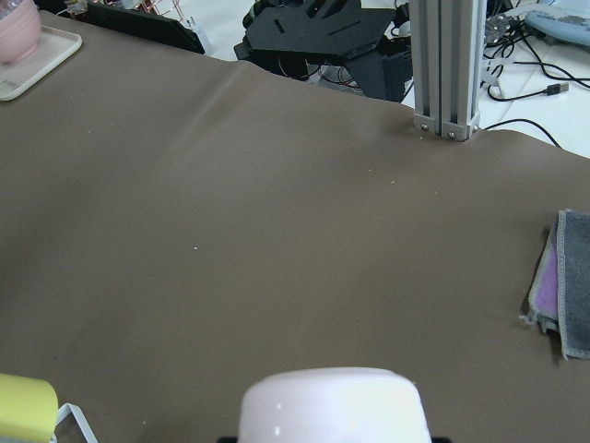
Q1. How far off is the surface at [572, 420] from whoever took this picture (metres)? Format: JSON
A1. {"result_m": 0.307}

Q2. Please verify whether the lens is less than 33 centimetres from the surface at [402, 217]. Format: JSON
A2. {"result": false}

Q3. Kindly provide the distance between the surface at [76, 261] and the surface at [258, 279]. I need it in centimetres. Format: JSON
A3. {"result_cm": 25.9}

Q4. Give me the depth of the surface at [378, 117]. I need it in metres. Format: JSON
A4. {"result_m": 0.545}

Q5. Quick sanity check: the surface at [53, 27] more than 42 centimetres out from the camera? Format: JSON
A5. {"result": true}

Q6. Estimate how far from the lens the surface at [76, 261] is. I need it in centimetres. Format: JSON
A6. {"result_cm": 54.6}

